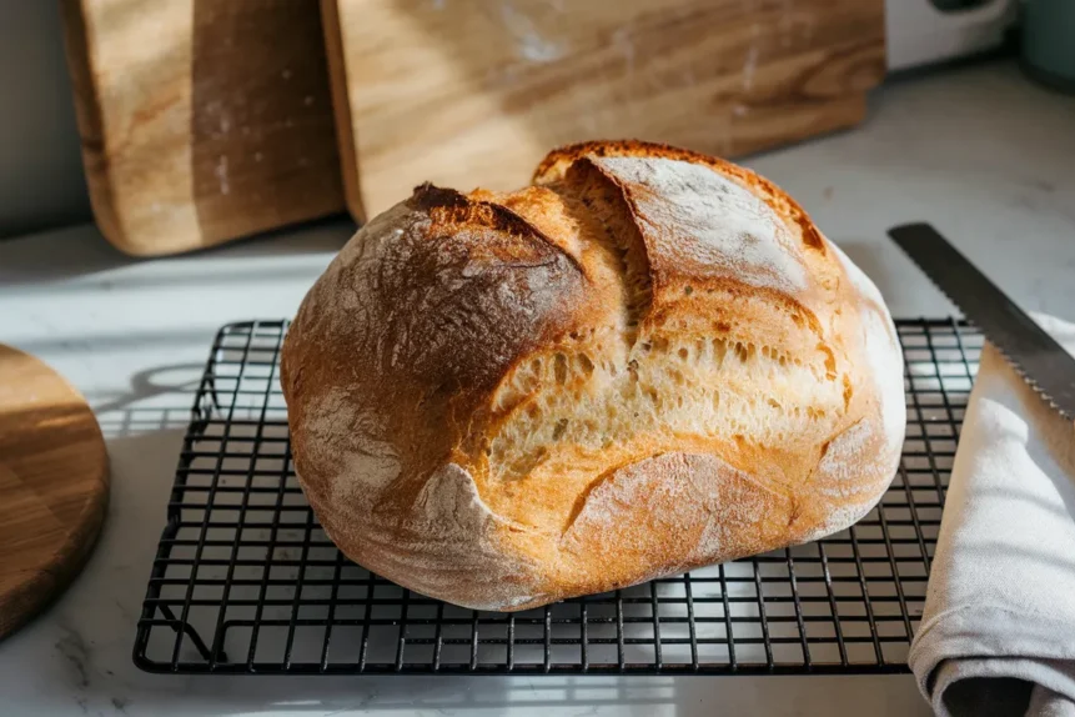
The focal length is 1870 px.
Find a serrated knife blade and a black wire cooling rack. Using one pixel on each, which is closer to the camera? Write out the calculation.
Serrated knife blade: at (1001, 321), depth ≈ 84.8 cm
Black wire cooling rack: at (657, 626), depth ≈ 72.2 cm
Comparison: 72.2 < 84.8
Closer to the camera: black wire cooling rack
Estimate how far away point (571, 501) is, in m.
0.713
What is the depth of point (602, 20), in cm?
96.5
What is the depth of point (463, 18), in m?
0.928
